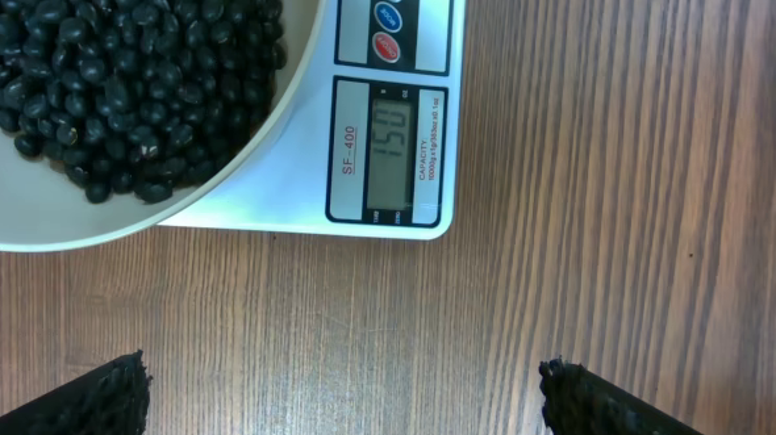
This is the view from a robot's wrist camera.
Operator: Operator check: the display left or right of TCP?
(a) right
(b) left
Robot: (a) right
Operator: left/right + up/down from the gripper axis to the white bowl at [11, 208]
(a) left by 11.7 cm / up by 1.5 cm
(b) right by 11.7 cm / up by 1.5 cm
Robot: (a) left by 11.7 cm / up by 1.5 cm
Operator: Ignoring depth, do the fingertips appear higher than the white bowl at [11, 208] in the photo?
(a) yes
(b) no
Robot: (b) no
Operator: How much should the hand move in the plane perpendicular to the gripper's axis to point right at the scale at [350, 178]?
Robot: Left by 0.2 cm / up by 0.6 cm
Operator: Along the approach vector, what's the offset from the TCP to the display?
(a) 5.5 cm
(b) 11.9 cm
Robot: (b) 11.9 cm
